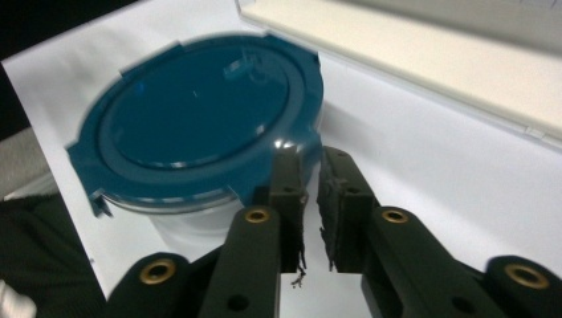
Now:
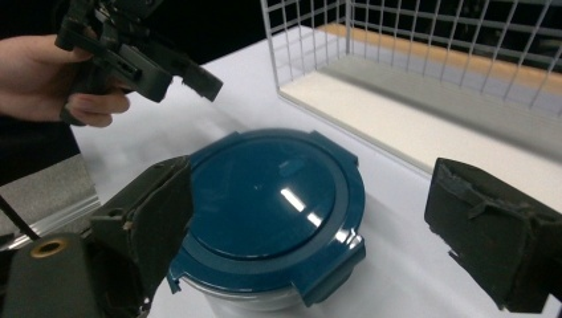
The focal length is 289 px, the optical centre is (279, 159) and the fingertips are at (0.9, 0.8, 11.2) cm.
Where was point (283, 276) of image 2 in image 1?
[219, 182]
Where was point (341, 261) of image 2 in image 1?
[291, 161]
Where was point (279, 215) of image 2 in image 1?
[219, 120]
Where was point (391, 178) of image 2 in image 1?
[364, 90]
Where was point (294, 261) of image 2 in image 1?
[234, 165]
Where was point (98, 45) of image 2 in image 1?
out of view
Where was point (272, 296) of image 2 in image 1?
[209, 206]
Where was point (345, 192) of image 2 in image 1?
[300, 91]
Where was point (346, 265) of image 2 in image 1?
[301, 166]
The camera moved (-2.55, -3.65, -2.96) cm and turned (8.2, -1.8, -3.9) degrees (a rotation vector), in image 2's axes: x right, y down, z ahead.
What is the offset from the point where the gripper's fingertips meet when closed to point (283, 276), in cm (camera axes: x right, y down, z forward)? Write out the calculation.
In image 1: (219, 182)
Lens distortion: small
Without the rotation = (219, 182) rotated by (-8.2, 1.8, 3.9) degrees = (224, 220)
Parallax in x = 224 − 283 = -59 px
Pixels from centre = 224 − 279 = -55 px
Depth = (focal length × move right − pixels from centre × move ahead) ÷ parallax = (289 × (-2.55) − (-55) × (-2.96)) ÷ (-59) = (-736.95 − 162.8) ÷ (-59) = -899.75 ÷ (-59) = 15.2 cm
Right of the camera = (x − centre x) × depth ÷ focal length = (283 − 279) × 15.2 ÷ 289 = 0.2 cm
Down from the camera = (y − centre y) × depth ÷ focal length = (276 − 159) × 15.2 ÷ 289 = 6.2 cm
From the fingertips = (right, down, depth) − fingertips = (0.2, 6.2, 15.2) − (0.9, 0.8, 11.2) = (-0.7, 5.4, 4.0) cm
Between the fingers? no
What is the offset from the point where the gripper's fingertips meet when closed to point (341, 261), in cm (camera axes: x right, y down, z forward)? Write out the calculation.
In image 1: (291, 161)
Lens distortion: small
Without the rotation = (291, 161) rotated by (-8.2, 1.8, 3.9) degrees = (299, 204)
Parallax in y = 204 − 261 = -57 px
Pixels from centre = 204 − 159 = 45 px
Depth = (focal length × move down − pixels from centre × move ahead) ÷ parallax = (289 × (-3.65) − 45 × (-2.96)) ÷ (-57) = (-1054.85 − (-133.2)) ÷ (-57) = -921.65 ÷ (-57) = 16.2 cm
Right of the camera = (x − centre x) × depth ÷ focal length = (341 − 279) × 16.2 ÷ 289 = 3.5 cm
Down from the camera = (y − centre y) × depth ÷ focal length = (261 − 159) × 16.2 ÷ 289 = 5.7 cm
From the fingertips = (right, down, depth) − fingertips = (3.5, 5.7, 16.2) − (0.9, 0.8, 11.2) = (2.6, 4.9, 5.0) cm
Between the fingers? no
